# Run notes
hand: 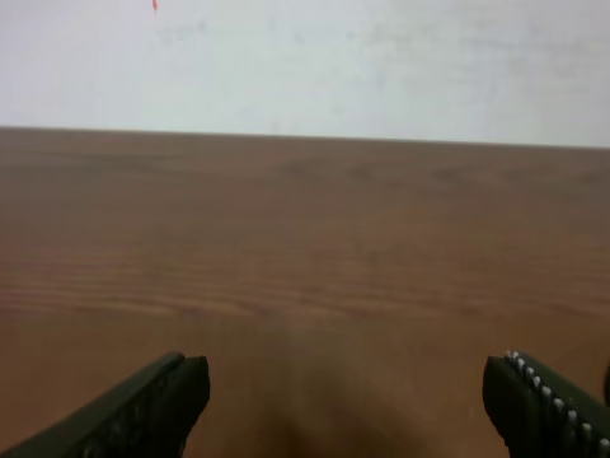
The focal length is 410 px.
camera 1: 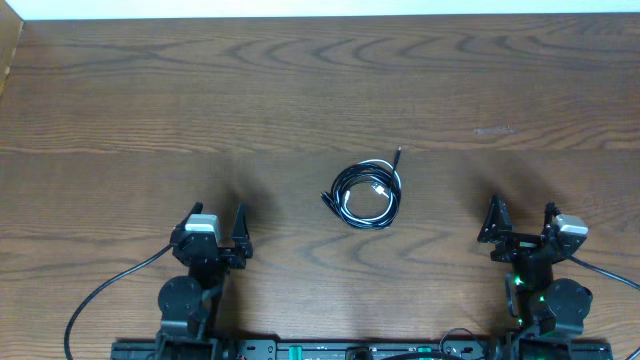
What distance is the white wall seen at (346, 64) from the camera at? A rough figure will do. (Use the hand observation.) It's about 56 cm away.
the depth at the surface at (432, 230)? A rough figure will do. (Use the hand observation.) Its depth is about 42 cm.
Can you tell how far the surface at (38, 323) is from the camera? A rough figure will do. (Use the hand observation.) About 33 cm.
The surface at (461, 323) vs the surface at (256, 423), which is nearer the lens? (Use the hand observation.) The surface at (256, 423).
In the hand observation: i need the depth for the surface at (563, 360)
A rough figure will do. Close to 29 cm.
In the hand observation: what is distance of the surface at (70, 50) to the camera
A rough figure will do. Looks like 58 cm.
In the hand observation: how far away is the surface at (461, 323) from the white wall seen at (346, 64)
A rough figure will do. ~39 cm
